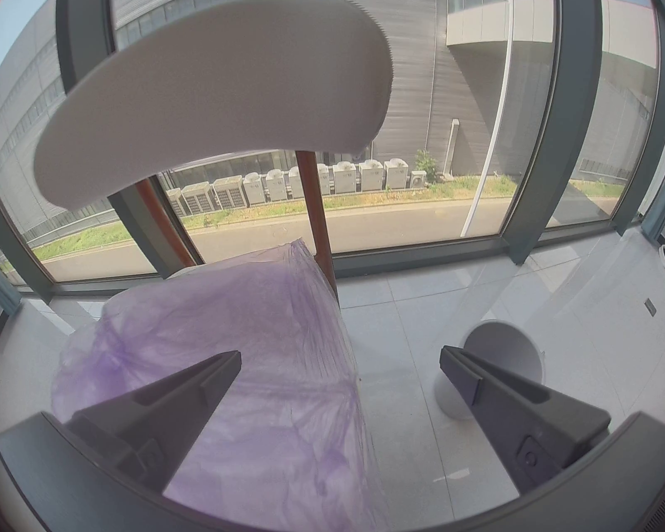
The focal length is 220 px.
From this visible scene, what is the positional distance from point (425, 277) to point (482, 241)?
0.363 meters

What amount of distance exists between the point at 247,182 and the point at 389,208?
19.90 inches

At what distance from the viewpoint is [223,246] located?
814mm

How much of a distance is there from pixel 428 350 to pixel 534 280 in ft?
2.119

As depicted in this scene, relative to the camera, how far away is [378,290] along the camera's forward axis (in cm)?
81.3

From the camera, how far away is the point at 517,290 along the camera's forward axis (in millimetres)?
737

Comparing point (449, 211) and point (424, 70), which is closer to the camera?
point (424, 70)

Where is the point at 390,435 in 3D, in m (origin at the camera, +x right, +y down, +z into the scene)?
(0.149, 0.454, 0.488)

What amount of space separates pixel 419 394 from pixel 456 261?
579mm

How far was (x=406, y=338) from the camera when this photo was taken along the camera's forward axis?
676 mm

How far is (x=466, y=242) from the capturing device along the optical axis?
34.72 inches

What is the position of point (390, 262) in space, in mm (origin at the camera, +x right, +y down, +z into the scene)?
(226, -11, 836)

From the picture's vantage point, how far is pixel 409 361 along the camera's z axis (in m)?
0.624

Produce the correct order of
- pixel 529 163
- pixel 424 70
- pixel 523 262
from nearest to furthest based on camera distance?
pixel 424 70
pixel 529 163
pixel 523 262

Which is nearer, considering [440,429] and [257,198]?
[440,429]

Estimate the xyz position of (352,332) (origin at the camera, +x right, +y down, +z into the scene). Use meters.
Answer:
(0.066, 0.224, 0.721)

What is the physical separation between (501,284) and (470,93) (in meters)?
0.737

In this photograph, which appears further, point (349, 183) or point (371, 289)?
point (371, 289)

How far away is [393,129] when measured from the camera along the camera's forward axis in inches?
21.54

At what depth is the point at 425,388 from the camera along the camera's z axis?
1.846ft

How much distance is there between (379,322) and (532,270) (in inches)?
31.33

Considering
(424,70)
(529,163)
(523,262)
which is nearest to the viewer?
(424,70)

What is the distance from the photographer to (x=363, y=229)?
32.50 inches
